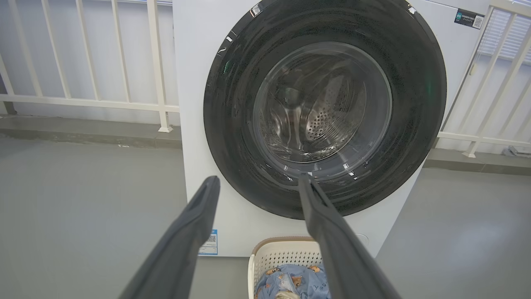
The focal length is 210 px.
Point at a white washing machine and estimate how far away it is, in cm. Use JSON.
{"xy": [317, 81], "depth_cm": 40.6}
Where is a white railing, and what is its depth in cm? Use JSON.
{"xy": [161, 107], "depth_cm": 110.2}
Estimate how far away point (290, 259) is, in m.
0.534
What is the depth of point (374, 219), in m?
0.540
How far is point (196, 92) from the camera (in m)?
0.373
